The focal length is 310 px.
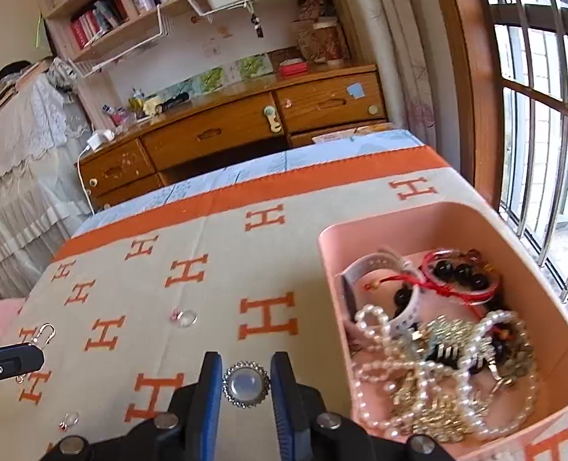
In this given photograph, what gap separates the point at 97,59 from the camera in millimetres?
1178

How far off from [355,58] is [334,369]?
1.11m

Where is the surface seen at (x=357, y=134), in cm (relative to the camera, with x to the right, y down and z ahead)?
(20.4, -26.7, 81.5)

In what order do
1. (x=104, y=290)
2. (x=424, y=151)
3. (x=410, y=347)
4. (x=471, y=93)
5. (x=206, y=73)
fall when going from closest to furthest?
(x=410, y=347) < (x=104, y=290) < (x=424, y=151) < (x=471, y=93) < (x=206, y=73)

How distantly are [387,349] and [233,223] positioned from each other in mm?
249

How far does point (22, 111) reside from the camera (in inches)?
39.27

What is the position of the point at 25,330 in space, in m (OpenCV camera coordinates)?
(-0.360, 0.127, 0.309)

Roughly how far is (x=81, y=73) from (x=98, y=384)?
1.39 meters

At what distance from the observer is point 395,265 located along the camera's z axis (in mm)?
207

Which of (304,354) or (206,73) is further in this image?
(206,73)

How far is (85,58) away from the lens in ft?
3.56

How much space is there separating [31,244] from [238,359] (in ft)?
4.95

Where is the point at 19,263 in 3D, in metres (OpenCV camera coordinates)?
(-1.355, 0.113, 1.177)

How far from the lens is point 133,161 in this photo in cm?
105.2

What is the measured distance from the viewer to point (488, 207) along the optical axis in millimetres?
273

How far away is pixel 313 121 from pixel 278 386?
0.97 meters

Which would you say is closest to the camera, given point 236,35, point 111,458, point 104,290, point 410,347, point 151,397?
point 111,458

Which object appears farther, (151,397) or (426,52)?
(426,52)

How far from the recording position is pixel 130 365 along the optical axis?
222 mm

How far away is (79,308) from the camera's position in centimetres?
31.4

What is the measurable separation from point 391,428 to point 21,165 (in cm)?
158.6

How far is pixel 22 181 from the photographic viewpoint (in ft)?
3.36

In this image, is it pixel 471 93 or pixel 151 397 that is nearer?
pixel 151 397
